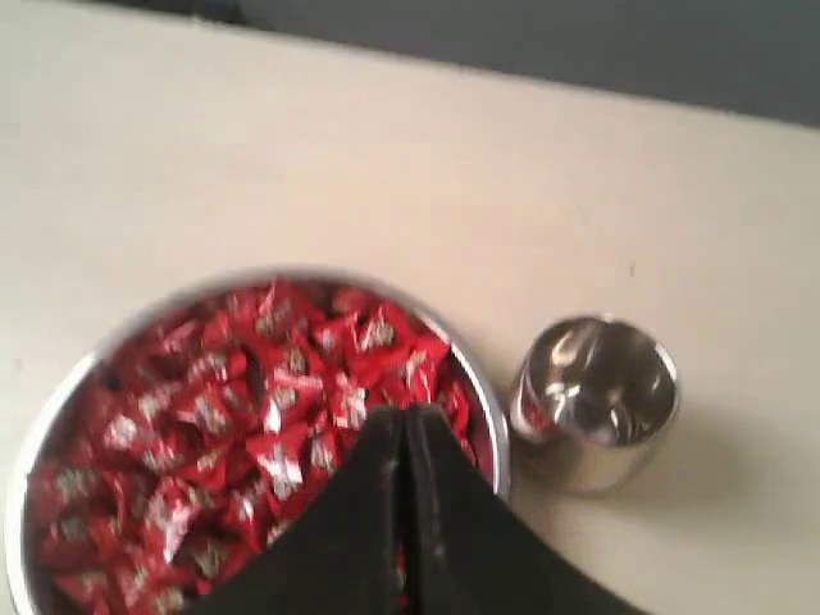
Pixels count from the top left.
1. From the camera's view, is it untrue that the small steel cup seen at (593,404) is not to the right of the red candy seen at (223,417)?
yes
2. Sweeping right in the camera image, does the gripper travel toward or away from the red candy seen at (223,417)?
away from
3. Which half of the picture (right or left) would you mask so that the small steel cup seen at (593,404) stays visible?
left
